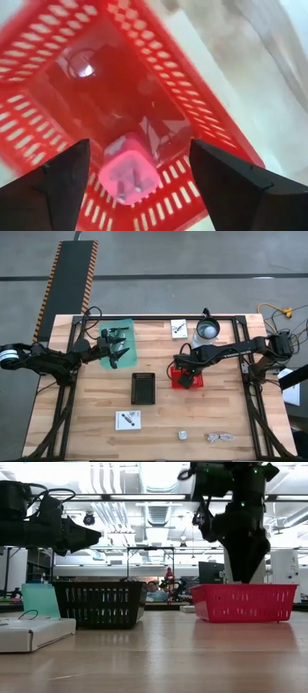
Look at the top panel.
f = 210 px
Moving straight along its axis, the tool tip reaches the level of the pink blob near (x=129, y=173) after 2 cm.
